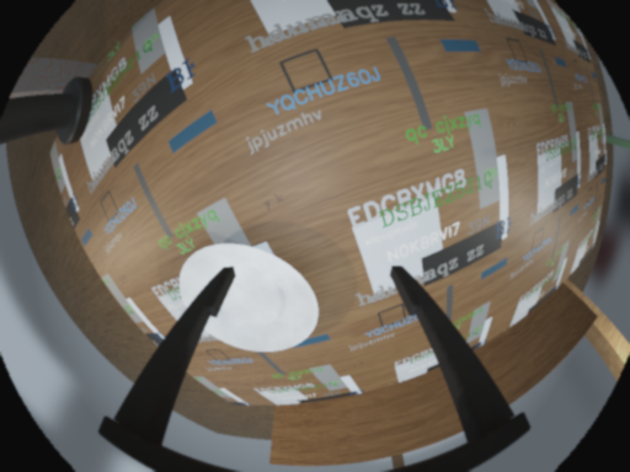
Operator: How far must the jaws travel forward to reach the level of the plate at 255,298?
Robot: About 8.1 cm
Operator: how do i move the hand so it points straight at the plate at 255,298, left/right and up/down
Robot: Left: 5.9 cm, down: 9.2 cm
Operator: Of pixel 369,192 and pixel 366,301, which is nearer to your fingertips?
Robot: Pixel 369,192
Operator: How far the fingers are from pixel 537,230?
Robot: About 32.8 cm
